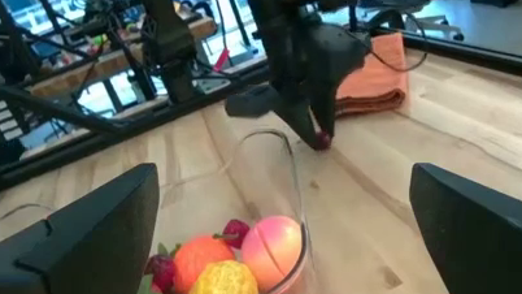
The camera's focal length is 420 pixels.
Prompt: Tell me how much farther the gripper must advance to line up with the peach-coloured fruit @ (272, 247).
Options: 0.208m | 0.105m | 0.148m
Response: 0.148m

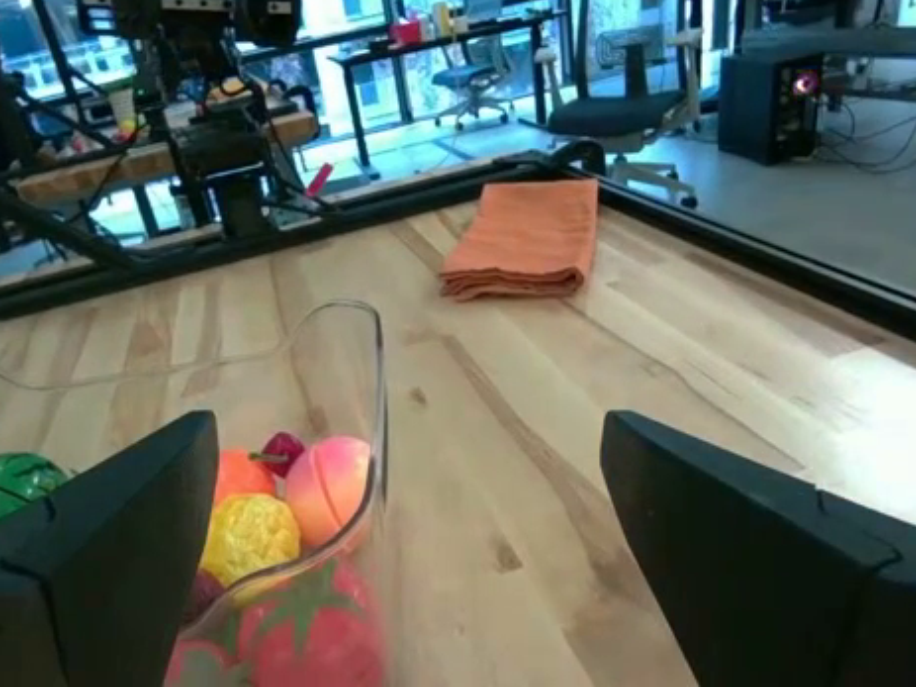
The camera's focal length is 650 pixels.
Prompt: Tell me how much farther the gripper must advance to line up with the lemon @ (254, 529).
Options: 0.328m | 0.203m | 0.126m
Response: 0.126m

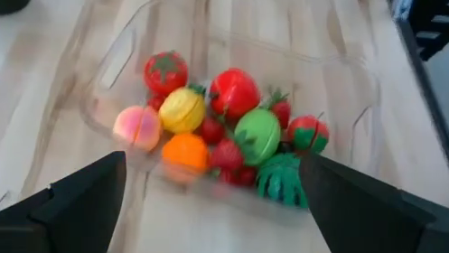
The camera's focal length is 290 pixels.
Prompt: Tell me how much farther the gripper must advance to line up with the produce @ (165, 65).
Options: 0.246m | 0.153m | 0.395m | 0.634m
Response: 0.246m

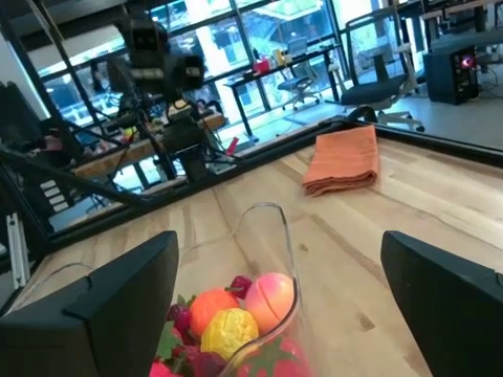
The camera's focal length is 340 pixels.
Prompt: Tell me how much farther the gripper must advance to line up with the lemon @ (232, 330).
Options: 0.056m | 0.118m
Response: 0.118m

